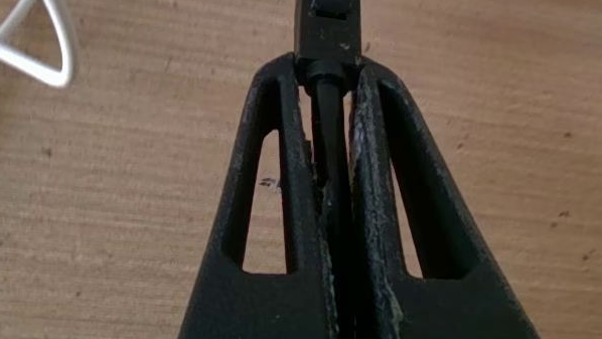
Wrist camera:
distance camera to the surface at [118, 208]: 0.145 meters
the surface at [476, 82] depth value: 0.189 meters
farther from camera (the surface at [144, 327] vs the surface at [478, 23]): the surface at [478, 23]
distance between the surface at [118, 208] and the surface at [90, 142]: 0.017 meters
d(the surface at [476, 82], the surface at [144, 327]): 0.113 meters
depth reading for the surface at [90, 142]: 0.148 meters
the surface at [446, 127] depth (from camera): 0.181 meters
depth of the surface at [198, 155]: 0.156 meters
